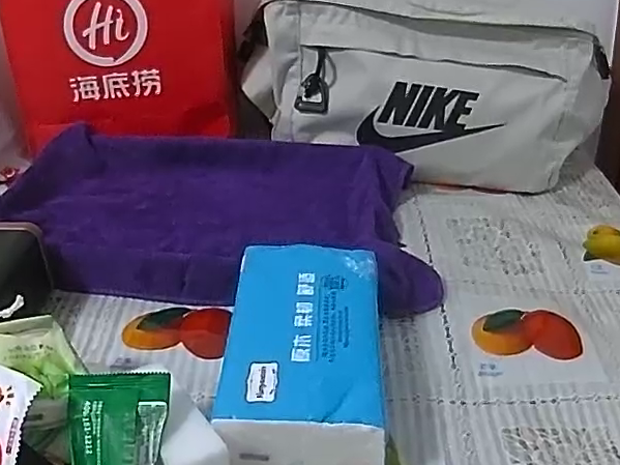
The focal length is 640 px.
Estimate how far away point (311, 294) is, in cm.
38.0
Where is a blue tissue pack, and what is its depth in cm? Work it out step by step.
Position in the image: (299, 391)
Edge pixels: (222, 367), (380, 367)
Apparent size = 380 - 222 = 158 px
Physical size ~ 8.5 cm
Distance = focal length * physical size / apparent size = 640 * 8.5 / 158 = 34.4 cm
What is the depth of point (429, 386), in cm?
39.8
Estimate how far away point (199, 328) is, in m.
0.456
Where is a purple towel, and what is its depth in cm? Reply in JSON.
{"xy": [155, 219], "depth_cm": 57.0}
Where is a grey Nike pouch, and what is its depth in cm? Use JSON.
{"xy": [483, 92], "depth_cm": 55.5}
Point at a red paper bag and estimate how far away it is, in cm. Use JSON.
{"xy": [115, 3], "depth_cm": 56.4}
